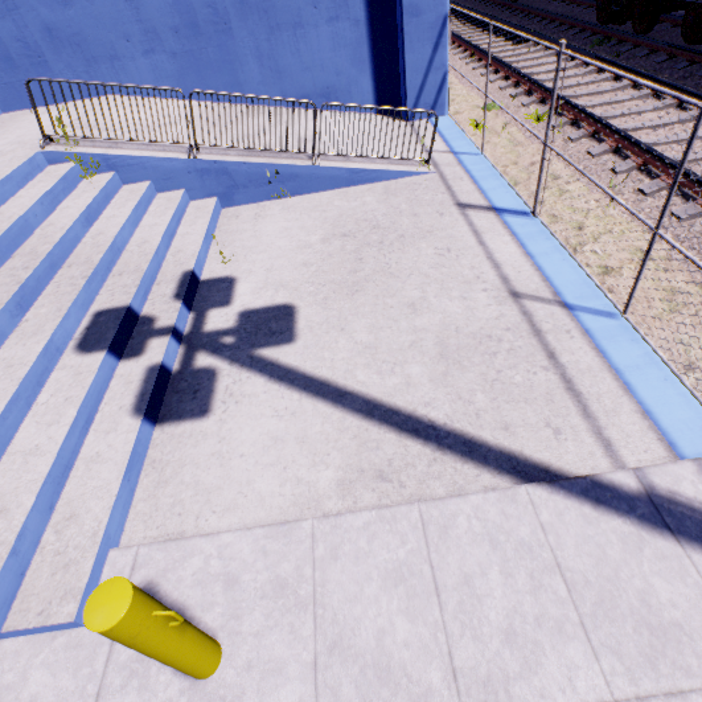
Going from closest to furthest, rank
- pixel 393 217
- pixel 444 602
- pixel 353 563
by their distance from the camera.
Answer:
pixel 444 602 < pixel 353 563 < pixel 393 217

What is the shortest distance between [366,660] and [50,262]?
18.1 ft

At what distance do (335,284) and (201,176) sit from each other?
3.65m

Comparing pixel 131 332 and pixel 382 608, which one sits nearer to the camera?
pixel 382 608

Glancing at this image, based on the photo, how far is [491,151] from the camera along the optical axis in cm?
797

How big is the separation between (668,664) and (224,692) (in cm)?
258

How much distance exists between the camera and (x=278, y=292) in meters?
5.62

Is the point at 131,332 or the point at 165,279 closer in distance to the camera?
the point at 131,332

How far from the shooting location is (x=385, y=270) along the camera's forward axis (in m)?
5.65

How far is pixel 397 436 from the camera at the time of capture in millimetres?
3858

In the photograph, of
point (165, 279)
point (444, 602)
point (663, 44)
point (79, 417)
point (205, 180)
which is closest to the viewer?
point (444, 602)

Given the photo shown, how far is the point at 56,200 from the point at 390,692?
726 cm

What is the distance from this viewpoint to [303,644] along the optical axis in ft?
9.22

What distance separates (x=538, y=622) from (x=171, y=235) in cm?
649

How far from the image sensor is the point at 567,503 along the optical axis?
316cm

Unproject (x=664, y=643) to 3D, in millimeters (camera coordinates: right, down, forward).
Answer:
(1815, 1679, 2554)

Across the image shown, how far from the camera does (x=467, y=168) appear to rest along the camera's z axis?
7481 mm

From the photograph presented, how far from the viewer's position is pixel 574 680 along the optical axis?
98.6 inches

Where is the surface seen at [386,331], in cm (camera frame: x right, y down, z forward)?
(41, -24, 482)

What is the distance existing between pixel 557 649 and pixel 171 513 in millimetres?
2947

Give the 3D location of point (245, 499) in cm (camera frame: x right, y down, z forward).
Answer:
(-89, 123, 366)

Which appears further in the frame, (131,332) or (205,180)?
(205,180)

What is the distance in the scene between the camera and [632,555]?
2.87 meters
